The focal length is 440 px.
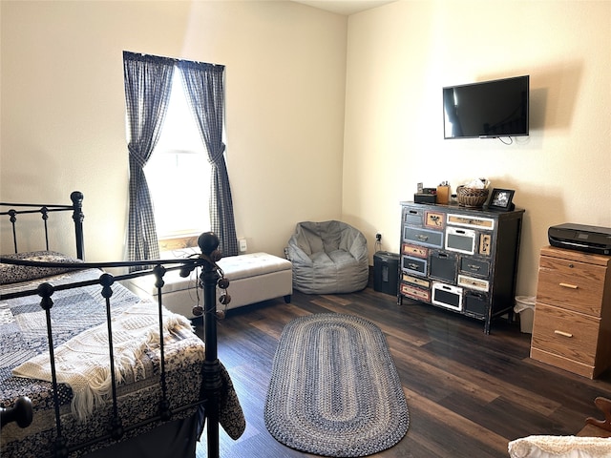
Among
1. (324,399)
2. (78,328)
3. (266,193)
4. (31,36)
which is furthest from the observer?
(266,193)

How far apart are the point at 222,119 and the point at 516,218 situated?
9.13 feet

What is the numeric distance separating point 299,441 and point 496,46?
135 inches

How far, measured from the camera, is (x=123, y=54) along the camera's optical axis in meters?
3.57

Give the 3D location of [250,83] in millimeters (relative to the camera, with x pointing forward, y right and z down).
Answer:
(4352, -547, -1451)

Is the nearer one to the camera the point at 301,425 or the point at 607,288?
the point at 301,425

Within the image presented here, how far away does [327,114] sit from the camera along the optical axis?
16.5 ft

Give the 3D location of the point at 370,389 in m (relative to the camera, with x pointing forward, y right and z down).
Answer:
(2.63, 0.39, 0.97)

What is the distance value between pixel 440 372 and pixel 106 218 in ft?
9.36

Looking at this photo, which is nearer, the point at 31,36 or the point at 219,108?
the point at 31,36

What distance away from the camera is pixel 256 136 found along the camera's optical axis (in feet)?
14.7

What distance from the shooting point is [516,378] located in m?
2.81

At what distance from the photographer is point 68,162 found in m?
3.41

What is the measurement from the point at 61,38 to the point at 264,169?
2083 millimetres

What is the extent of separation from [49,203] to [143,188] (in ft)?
2.36

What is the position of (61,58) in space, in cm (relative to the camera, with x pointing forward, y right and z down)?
(329, -183, -128)

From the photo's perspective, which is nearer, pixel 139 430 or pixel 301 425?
pixel 139 430

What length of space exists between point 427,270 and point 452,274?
9.7 inches

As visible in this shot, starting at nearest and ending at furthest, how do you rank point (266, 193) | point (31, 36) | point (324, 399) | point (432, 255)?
point (324, 399) < point (31, 36) < point (432, 255) < point (266, 193)

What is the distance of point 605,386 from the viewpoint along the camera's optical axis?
2.71 metres

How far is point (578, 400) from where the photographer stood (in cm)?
256

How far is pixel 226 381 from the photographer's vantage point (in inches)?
72.3

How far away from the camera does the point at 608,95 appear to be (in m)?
3.10
